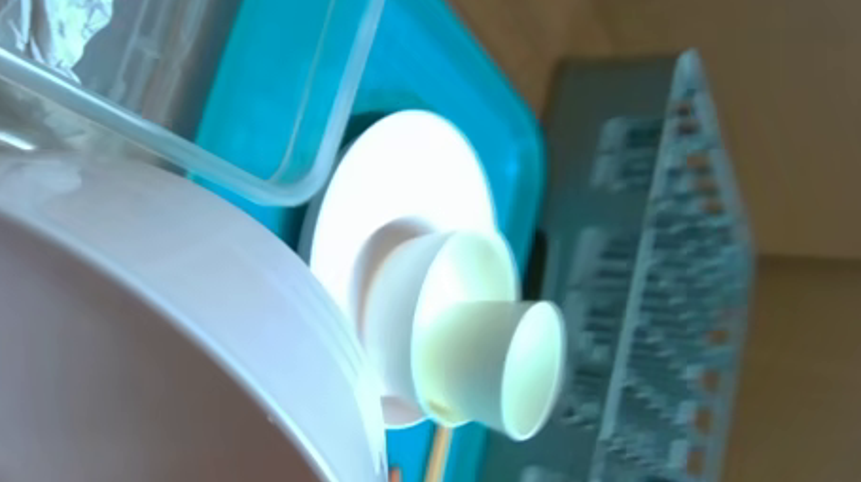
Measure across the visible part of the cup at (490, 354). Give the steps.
Real span ~ 6.8 cm
Endpoints: (490, 301), (490, 426)
Span in the image = 426 - 301 = 125 px
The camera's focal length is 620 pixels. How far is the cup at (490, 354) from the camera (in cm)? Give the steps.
Distance = focal length * real span / span in the image = 620 * 6.8 / 125 = 33.7 cm
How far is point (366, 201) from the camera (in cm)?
34.0
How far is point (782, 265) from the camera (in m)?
1.05
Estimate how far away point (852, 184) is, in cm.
77.3
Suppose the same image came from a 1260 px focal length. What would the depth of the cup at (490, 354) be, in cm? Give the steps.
Distance = focal length * real span / span in the image = 1260 * 6.8 / 125 = 68.5 cm
